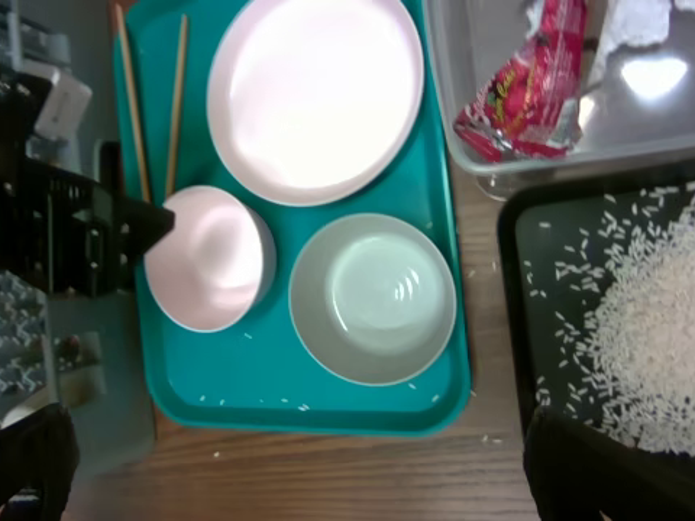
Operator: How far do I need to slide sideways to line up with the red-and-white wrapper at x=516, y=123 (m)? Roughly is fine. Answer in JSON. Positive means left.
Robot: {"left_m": -0.11}
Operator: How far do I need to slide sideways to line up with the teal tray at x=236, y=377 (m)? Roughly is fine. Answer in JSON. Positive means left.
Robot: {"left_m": 0.06}
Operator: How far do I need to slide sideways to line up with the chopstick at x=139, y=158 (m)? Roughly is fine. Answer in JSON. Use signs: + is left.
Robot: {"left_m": 0.16}
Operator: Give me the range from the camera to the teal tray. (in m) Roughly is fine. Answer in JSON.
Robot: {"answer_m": 0.43}
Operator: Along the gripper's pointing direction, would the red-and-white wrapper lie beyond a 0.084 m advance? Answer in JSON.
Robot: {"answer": true}
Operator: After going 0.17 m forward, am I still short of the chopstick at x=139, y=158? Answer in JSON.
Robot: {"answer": true}
